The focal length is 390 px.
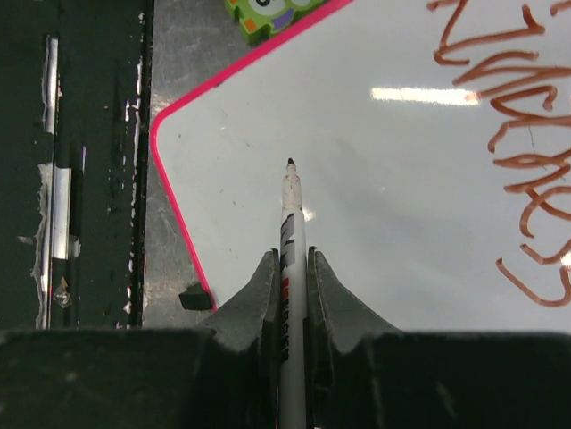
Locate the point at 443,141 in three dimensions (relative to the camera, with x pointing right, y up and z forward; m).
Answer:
(0.075, 0.034, 0.179)

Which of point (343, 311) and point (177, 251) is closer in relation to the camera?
point (343, 311)

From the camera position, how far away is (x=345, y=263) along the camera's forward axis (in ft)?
0.733

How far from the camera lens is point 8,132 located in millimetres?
293

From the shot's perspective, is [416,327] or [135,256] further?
[135,256]

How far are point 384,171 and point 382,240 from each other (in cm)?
3.8

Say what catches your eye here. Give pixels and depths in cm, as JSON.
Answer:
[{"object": "marker", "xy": [291, 206], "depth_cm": 15.6}]

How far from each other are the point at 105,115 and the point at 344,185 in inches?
8.03

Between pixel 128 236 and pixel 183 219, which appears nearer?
pixel 183 219

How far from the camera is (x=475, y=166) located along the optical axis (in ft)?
0.573

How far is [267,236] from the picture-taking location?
25.0 centimetres

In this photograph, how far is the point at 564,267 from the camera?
0.542ft

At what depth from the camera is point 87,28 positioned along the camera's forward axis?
29.9cm

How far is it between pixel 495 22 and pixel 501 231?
0.091 metres

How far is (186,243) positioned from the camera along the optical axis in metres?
0.289

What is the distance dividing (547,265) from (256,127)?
169 millimetres

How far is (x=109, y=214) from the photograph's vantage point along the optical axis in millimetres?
306

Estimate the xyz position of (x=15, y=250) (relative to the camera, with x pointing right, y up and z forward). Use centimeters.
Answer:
(-20.2, -2.7, 29.6)
